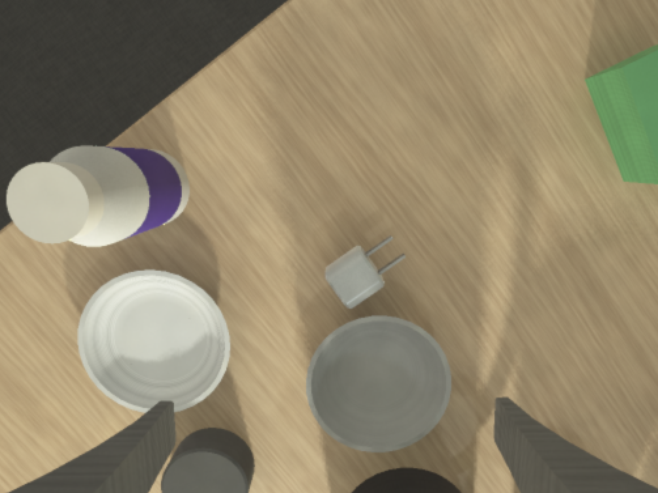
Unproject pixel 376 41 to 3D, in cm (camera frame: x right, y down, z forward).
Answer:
(2.6, -11.3, 29.2)

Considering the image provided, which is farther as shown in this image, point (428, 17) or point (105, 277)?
point (105, 277)

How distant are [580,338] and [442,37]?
0.196 meters

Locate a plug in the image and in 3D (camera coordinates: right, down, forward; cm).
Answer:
(357, 275), at (1.6, 1.6, 28.6)

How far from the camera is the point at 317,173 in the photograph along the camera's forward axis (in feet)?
0.997

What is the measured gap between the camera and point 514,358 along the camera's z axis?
1.049ft

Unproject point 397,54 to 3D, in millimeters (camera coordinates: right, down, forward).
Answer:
(38, -106, 292)

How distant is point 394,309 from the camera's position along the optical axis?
31.6 cm

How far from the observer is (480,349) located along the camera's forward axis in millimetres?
319

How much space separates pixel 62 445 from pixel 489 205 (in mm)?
302

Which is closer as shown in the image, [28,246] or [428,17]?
[428,17]

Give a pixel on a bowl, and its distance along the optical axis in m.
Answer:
(378, 383), 0.320 m

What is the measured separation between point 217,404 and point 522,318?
19.5 cm

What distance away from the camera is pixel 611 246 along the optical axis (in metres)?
0.307

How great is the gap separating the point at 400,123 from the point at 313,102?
51 mm

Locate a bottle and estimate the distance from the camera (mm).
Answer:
[97, 195], 207 mm

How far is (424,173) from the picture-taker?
0.993 feet

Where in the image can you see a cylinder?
(208,477)

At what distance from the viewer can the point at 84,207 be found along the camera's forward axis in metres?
0.200

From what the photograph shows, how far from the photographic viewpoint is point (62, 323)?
12.67 inches
